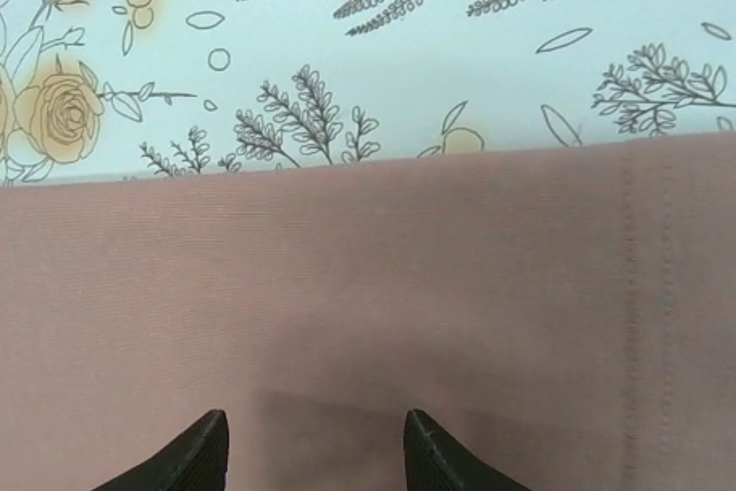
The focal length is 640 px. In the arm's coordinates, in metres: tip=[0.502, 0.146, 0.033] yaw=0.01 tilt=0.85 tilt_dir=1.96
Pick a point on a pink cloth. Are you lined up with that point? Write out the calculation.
Pink cloth: pixel (598, 312)
Spot straight below the gripper: (338, 412)
Offset right in the image ≈ 0.060 m
Offset up in the image ≈ 0.026 m
Image right, in the arm's axes = (cos(yaw), sin(yaw)) = (cos(0.01), sin(0.01)) = (1.000, 0.010)
Image up, in the arm's axes = (-sin(yaw), cos(yaw)) = (-0.010, 1.000)
Move = offset right × image right + offset up × image up = 0.060 × (1.000, 0.010) + 0.026 × (-0.010, 1.000) = (0.060, 0.027) m
Target = tip + move = (0.502, 0.146) + (0.060, 0.027) = (0.562, 0.173) m
Length of the move = √(0.060² + 0.027²) = 0.066 m
Lined up (within 0.02 m)? 0.066 ≥ 0.02, so no
